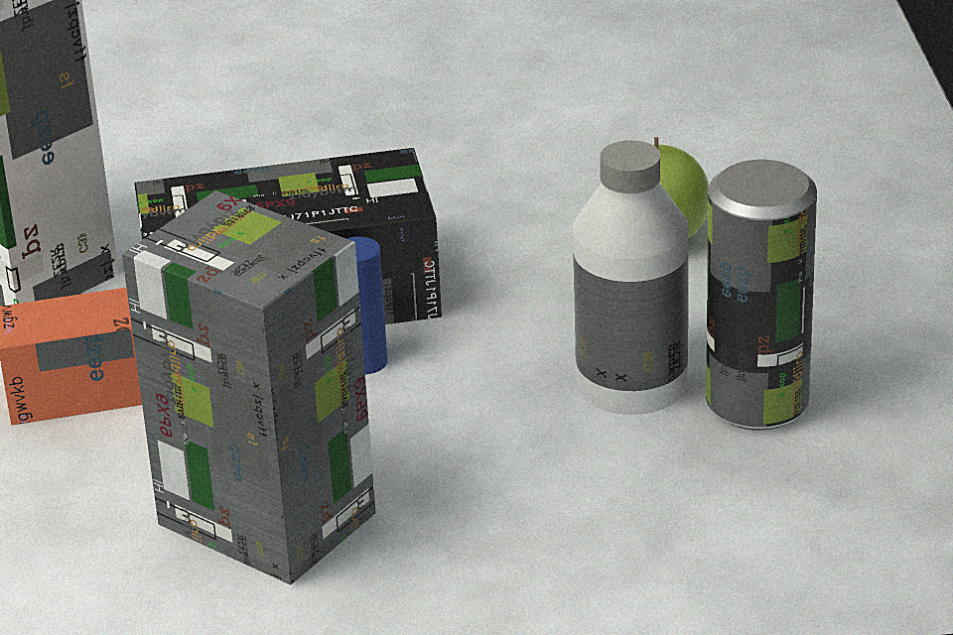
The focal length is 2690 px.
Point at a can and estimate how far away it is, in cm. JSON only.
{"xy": [759, 293], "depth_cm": 132.1}
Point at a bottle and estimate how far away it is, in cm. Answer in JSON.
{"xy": [630, 287], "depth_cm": 134.4}
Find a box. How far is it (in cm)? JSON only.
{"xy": [252, 383], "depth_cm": 122.5}
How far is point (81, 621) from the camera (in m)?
1.269
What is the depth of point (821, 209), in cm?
154.6
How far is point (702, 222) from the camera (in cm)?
150.4
